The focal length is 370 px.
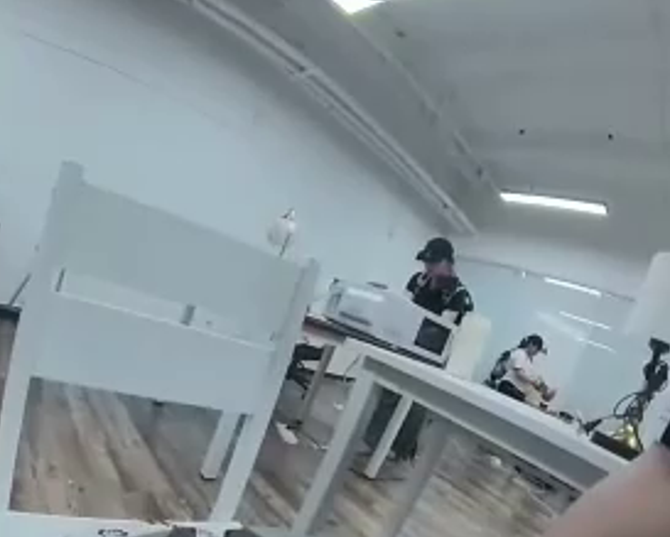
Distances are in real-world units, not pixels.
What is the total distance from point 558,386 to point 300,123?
436.5 centimetres

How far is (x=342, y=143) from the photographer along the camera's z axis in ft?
14.403

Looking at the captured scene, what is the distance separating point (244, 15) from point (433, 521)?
145.07 inches

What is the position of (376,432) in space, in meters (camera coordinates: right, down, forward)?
(0.342, 1.142, 2.524)

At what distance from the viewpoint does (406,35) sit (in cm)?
377.8

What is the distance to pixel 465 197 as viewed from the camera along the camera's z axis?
626.0cm

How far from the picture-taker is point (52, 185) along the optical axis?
2.289 metres

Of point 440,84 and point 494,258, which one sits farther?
point 494,258

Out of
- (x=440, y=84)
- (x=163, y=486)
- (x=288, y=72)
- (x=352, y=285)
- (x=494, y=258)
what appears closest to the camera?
(x=163, y=486)

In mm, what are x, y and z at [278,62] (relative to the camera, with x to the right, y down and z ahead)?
(-397, -1809, 3147)

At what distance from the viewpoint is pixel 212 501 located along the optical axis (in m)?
1.108

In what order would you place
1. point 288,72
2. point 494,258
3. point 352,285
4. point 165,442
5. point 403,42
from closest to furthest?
point 165,442, point 352,285, point 288,72, point 403,42, point 494,258

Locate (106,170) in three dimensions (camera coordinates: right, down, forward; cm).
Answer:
(-173.6, -86.7, 258.5)

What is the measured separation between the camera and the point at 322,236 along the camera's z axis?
4379 mm

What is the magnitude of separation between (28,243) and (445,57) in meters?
4.364

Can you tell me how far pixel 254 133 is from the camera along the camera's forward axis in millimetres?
3531

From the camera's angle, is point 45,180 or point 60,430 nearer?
point 60,430

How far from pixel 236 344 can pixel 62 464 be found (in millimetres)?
1017

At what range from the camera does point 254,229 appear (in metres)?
3.686

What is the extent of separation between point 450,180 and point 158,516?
584.4 centimetres

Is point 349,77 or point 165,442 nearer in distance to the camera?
point 165,442

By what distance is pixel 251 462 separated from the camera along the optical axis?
486 millimetres

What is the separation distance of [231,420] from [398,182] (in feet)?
14.911
